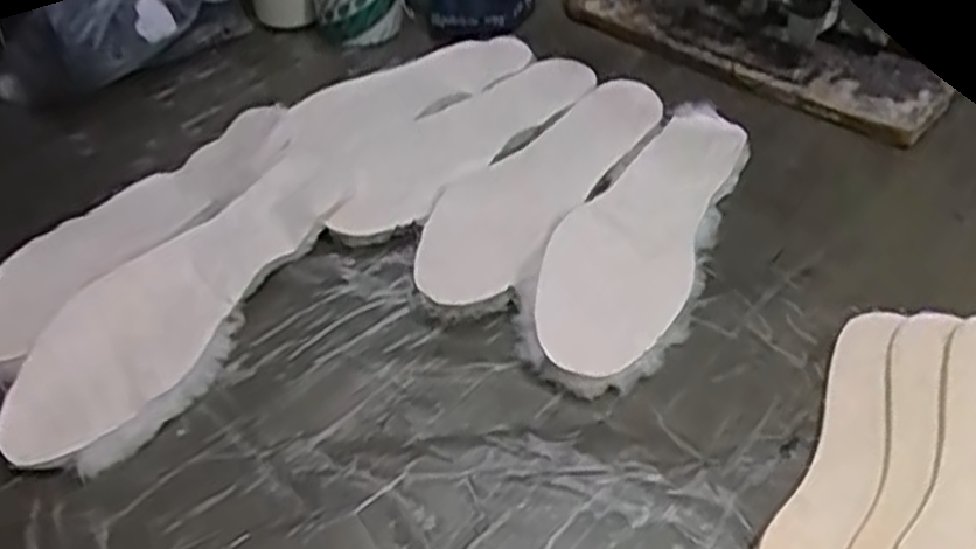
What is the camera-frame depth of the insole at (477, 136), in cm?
66.7
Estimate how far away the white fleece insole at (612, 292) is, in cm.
57.9
